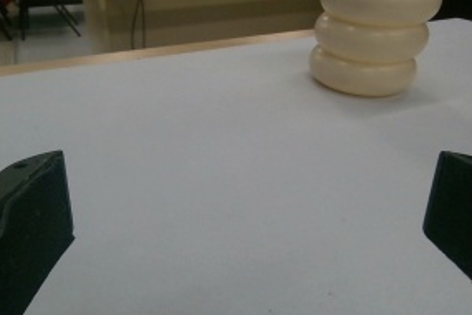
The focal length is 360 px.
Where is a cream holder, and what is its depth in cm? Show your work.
Position in the image: (375, 33)
Endpoints: (315, 24), (426, 42)
Size in the image = √((426 − 315)² + (42 − 24)²) = 112 px
Actual size ≈ 10.0 cm
Distance = focal length × actual size / size in the image = 360 × 10.0 / 112 = 32.1 cm
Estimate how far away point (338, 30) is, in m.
0.32
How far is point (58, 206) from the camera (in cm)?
8.4
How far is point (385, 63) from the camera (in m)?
0.32
